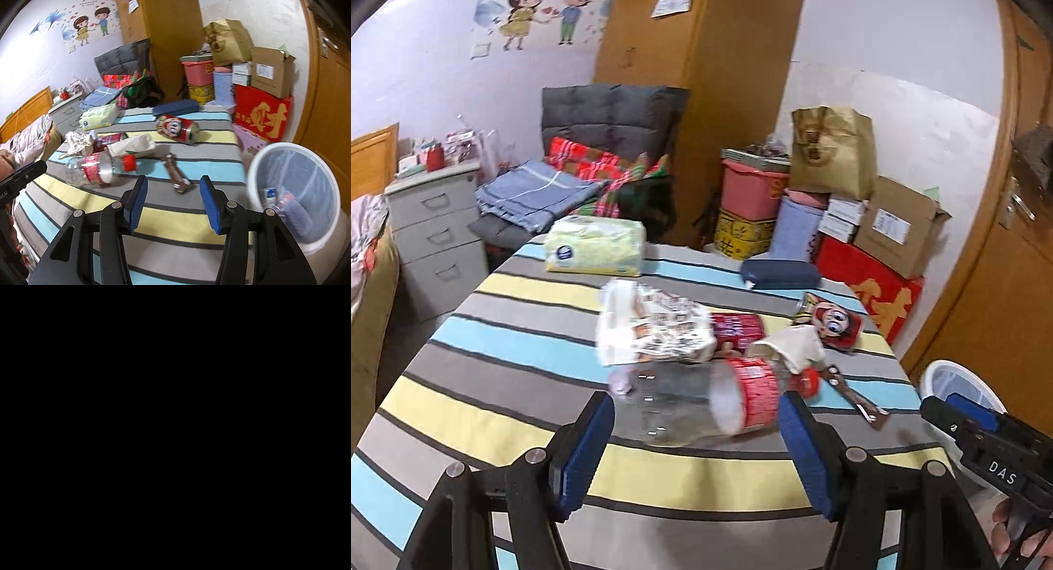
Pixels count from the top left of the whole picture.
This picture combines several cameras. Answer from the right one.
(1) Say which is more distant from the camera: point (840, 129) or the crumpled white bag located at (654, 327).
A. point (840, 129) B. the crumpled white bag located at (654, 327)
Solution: A
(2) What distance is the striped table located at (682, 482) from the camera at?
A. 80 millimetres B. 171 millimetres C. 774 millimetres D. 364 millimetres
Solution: B
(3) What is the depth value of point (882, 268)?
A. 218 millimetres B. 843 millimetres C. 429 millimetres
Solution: B
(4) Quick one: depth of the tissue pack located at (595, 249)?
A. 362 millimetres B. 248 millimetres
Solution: A
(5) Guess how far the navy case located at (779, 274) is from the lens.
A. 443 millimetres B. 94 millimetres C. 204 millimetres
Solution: A
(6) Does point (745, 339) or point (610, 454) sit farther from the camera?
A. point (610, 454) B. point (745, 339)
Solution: B
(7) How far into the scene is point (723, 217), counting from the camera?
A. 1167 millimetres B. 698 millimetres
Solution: A
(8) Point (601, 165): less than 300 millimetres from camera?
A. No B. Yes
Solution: A
